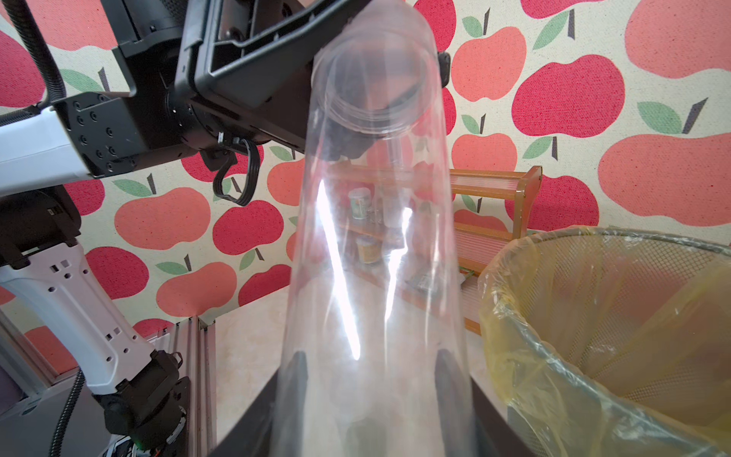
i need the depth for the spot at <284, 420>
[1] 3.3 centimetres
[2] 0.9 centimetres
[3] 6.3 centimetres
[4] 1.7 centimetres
3
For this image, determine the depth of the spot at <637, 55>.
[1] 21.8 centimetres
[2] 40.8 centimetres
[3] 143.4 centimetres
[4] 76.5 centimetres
2
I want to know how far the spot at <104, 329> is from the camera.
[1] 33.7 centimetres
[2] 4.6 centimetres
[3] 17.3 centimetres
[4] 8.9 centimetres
1
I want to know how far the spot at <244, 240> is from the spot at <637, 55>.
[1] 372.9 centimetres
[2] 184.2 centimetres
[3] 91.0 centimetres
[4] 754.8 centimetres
3
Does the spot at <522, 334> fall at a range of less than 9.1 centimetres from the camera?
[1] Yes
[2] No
2
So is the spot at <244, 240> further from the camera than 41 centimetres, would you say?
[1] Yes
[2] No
1
